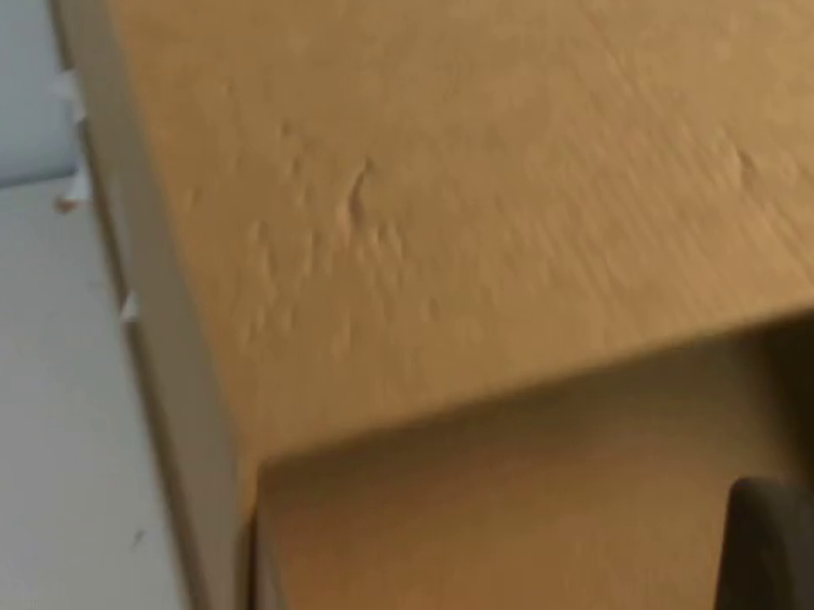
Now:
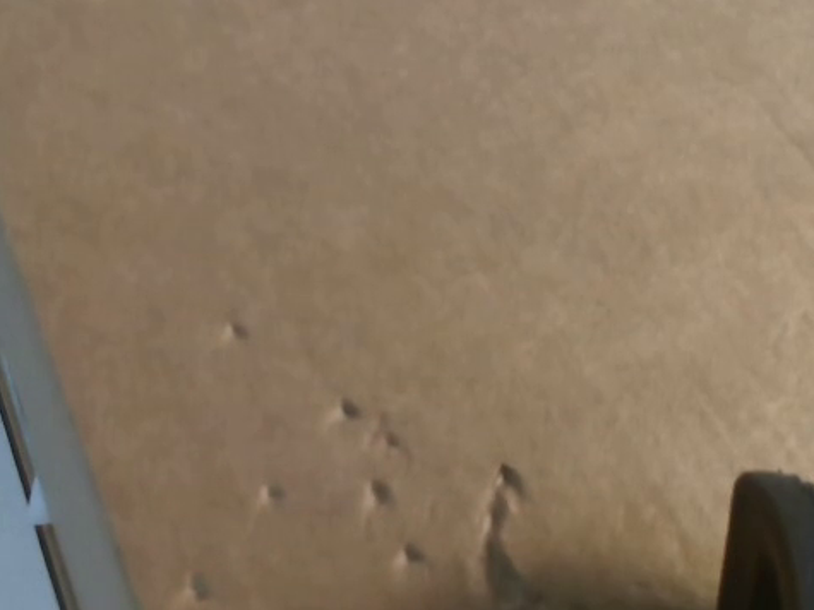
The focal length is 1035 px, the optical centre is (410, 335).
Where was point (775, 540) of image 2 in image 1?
on the gripper
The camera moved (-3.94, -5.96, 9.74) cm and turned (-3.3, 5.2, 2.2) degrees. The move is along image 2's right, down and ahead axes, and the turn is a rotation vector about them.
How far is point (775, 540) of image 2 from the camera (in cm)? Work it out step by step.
Same point in image 1: it moves with the camera, so can't triangulate
Estimated depth ≈ 10.0 cm
